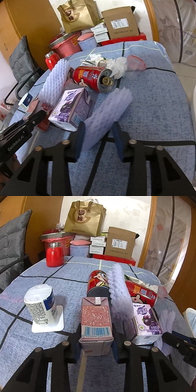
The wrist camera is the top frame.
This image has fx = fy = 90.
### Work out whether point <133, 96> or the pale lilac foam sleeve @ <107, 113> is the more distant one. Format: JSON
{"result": "point <133, 96>"}

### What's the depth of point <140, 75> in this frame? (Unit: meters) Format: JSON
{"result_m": 0.183}

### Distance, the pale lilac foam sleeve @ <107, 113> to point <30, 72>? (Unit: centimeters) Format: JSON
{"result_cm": 65.5}

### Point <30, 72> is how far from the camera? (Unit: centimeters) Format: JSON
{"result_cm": 51.0}

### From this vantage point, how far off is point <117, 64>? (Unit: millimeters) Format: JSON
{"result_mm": 183}

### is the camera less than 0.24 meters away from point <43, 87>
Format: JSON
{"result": true}

